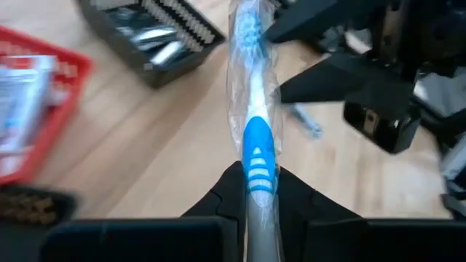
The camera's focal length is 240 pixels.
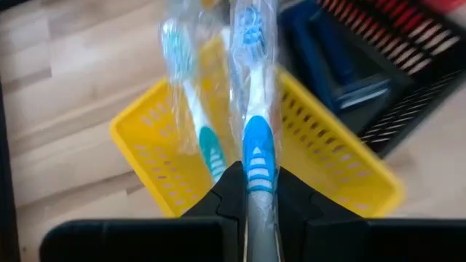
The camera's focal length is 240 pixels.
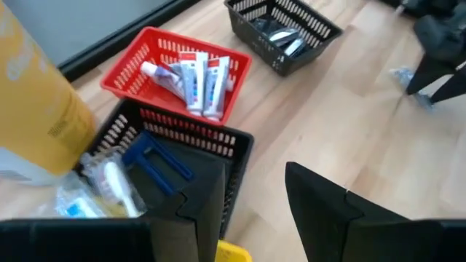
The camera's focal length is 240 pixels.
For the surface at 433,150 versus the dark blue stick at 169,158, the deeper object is the surface at 433,150.
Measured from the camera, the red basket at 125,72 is 29.7 cm away.
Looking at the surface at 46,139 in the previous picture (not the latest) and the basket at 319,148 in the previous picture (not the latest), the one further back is the surface at 46,139 in the previous picture (not the latest).
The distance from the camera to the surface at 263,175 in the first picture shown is 9.1 cm.
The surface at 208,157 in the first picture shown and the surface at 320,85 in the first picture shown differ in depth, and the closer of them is the surface at 320,85 in the first picture shown.
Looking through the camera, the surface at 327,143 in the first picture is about 35.2 cm away.
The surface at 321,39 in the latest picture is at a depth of 37.5 cm.
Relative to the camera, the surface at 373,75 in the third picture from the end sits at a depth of 14.1 cm.
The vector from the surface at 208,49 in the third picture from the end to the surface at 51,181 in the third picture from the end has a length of 20.6 cm.
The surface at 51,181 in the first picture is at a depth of 18.9 cm.
